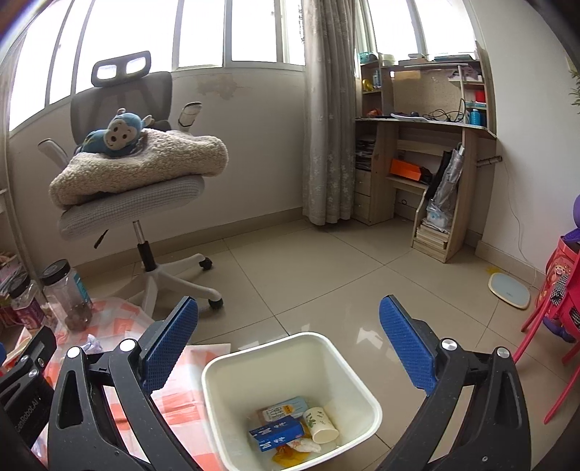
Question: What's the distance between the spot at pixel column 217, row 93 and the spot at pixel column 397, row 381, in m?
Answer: 1.555

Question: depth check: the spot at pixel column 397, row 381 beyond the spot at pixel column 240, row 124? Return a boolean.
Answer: false

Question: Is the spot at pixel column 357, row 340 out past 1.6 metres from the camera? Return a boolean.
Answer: false

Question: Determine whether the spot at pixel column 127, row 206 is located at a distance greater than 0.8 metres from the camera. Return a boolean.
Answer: false

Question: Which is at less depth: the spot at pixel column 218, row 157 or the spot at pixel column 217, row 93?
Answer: spot at pixel column 218, row 157

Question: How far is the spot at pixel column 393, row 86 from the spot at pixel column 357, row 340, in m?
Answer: 1.725

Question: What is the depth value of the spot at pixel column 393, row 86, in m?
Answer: 1.294

